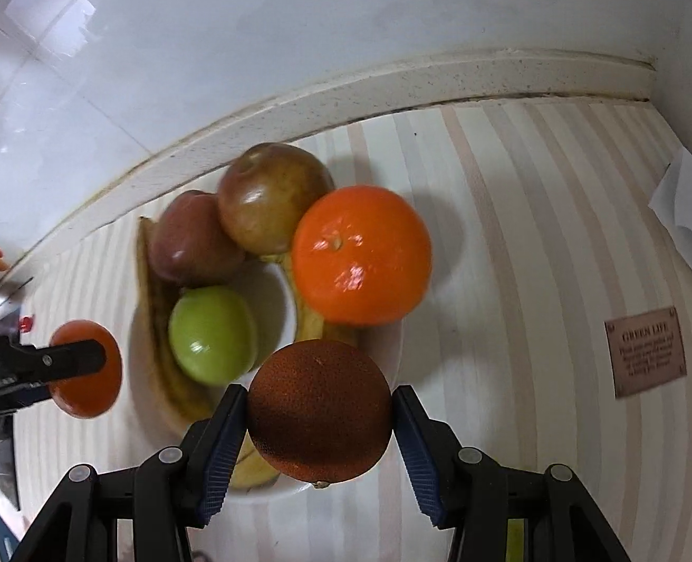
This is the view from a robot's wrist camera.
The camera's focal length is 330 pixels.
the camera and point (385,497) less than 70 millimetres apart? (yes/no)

No

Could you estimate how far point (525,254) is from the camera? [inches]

Around 7.7 inches

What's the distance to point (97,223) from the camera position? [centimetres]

Around 34.8 centimetres

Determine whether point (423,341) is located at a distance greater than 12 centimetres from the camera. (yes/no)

Yes

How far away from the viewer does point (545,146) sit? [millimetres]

Around 218 millimetres

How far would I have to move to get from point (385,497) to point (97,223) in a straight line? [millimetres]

Around 461 millimetres

